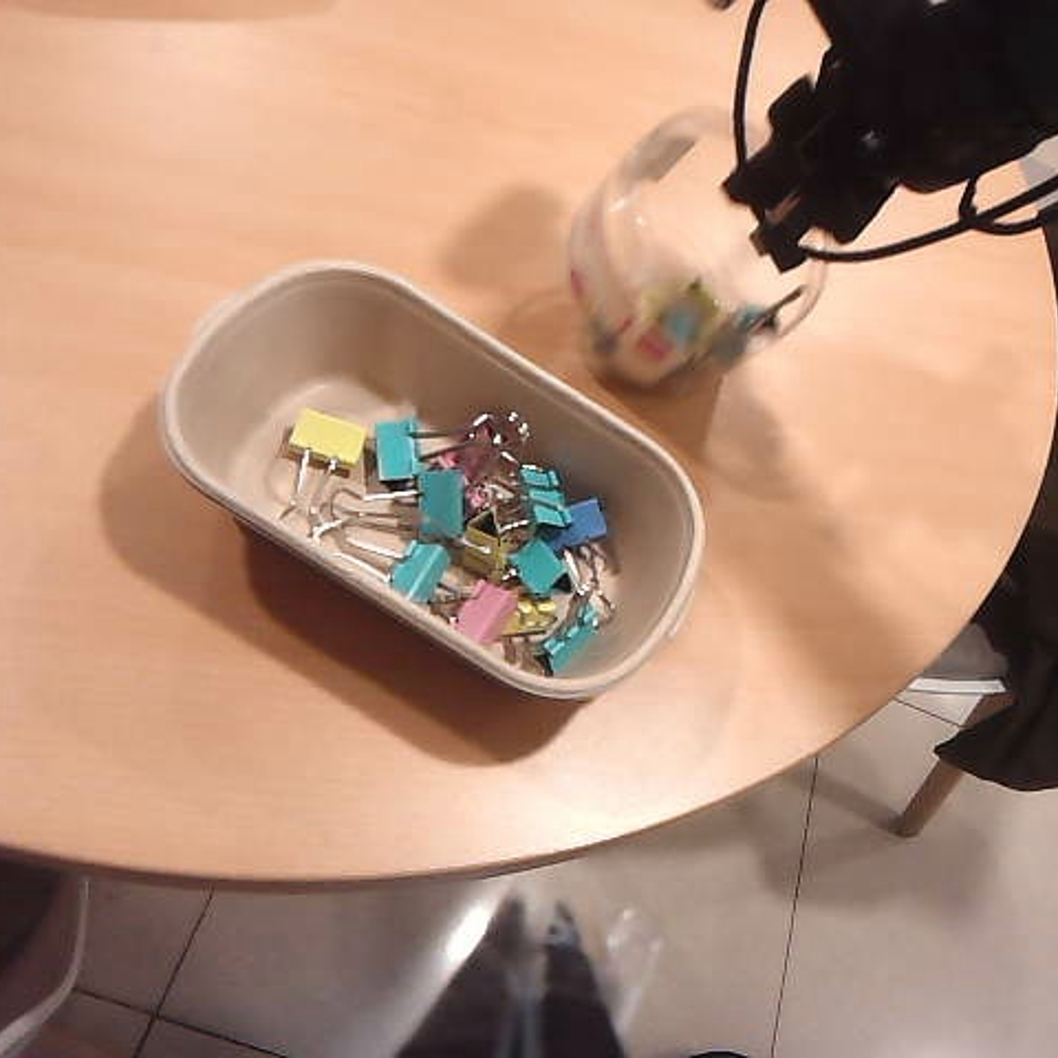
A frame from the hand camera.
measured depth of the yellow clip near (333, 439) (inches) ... 14.8
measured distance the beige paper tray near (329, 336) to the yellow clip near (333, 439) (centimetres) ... 4.0
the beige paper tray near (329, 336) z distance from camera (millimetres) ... 382
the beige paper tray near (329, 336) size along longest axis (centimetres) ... 18.9
